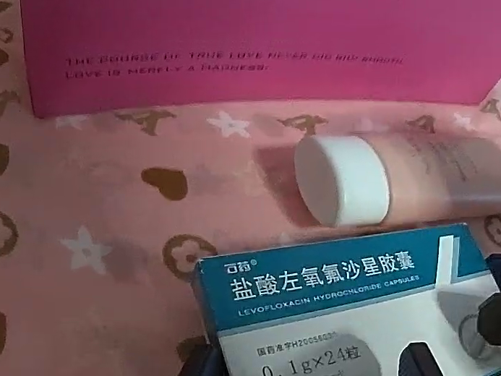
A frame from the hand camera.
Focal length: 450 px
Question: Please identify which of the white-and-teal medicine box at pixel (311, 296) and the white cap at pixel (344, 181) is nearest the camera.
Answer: the white-and-teal medicine box

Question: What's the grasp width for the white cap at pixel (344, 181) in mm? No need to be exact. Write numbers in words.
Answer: thirty-six millimetres

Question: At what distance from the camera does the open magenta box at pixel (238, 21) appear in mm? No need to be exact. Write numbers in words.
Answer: one hundred seventy-two millimetres

